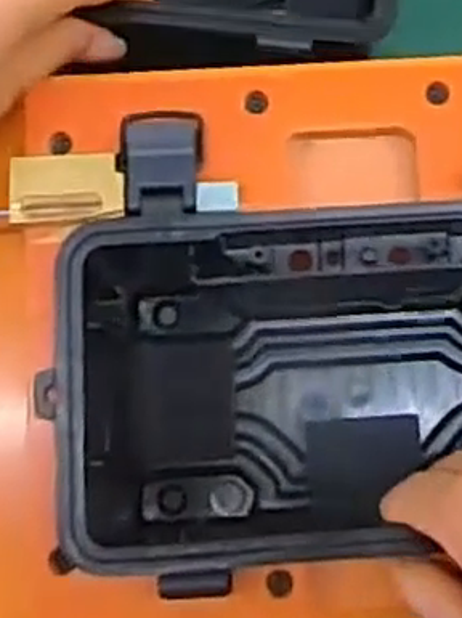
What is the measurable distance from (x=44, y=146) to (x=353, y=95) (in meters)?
0.096

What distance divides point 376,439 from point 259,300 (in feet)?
0.209

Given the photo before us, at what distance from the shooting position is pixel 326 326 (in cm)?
37.9

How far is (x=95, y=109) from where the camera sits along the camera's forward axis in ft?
1.064

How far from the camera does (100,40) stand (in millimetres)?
362

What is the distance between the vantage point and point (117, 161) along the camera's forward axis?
31.5cm

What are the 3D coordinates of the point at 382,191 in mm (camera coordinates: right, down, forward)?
(46, -36, 316)

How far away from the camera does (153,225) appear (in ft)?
1.028

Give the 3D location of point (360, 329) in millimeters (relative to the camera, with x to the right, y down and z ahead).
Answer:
(47, 7, 379)

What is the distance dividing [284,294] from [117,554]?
115 millimetres

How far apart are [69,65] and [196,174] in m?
0.077

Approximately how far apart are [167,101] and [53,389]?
0.301 feet

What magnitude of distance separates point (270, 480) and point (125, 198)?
0.117 meters

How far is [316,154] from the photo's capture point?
0.321m

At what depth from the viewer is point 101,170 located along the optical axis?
31.4 centimetres

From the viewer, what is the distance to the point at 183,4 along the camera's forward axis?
40.8 cm

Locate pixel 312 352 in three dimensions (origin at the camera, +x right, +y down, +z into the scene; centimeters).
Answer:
(2.9, 1.5, 37.9)

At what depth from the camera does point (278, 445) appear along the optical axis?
38.0 centimetres

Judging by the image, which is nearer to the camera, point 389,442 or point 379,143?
point 379,143

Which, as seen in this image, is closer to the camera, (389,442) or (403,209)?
(403,209)
